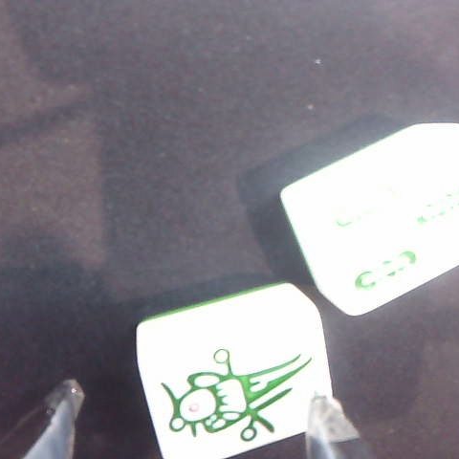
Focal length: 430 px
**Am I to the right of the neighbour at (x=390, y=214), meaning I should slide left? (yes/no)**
no

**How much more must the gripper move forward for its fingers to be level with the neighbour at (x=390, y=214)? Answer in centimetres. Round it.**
3 cm

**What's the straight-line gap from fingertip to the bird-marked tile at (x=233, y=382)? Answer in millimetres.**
12 mm

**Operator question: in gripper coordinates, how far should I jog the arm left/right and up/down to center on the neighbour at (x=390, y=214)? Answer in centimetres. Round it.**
right 5 cm, up 3 cm

